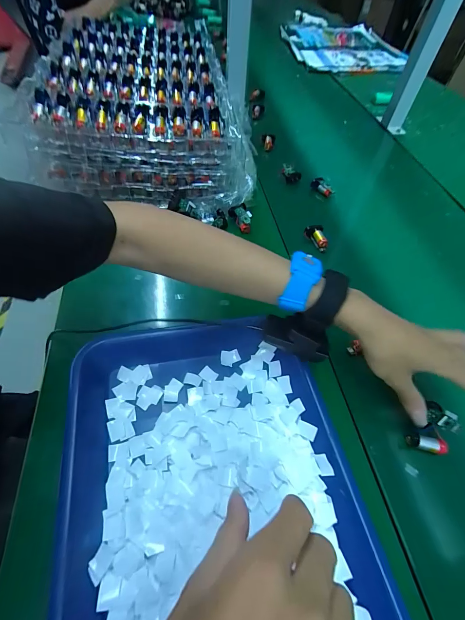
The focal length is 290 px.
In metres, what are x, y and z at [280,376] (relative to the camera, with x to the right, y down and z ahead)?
(0.056, 0.079, 0.339)

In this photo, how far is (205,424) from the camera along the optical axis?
29.6cm

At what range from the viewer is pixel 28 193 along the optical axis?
0.698ft

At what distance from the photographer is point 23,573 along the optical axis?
30.6 cm

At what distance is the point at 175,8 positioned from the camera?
135.1 cm

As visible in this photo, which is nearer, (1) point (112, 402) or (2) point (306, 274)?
(2) point (306, 274)

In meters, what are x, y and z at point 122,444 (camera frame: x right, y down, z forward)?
(-0.110, 0.136, 0.284)

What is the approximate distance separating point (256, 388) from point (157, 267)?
0.176 meters

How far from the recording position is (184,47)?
0.658m

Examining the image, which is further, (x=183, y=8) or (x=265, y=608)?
(x=183, y=8)

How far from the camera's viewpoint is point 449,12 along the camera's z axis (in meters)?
0.626

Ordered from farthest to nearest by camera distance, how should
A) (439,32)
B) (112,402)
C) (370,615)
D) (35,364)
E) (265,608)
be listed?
1. (439,32)
2. (35,364)
3. (112,402)
4. (370,615)
5. (265,608)

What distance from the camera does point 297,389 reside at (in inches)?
12.66

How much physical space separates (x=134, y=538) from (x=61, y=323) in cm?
23.8

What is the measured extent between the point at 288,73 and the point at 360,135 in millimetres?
514

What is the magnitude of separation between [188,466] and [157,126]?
18.15 inches

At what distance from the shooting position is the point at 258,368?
1.149 ft

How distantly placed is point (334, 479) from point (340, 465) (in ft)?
0.044

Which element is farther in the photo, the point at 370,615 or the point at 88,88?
the point at 88,88

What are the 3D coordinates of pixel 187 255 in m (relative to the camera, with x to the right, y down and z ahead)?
(-0.041, -0.049, 0.267)

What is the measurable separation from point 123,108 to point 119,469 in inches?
18.93

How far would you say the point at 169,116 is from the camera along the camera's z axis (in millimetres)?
449

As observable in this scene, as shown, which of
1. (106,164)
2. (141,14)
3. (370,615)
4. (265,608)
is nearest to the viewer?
(265,608)
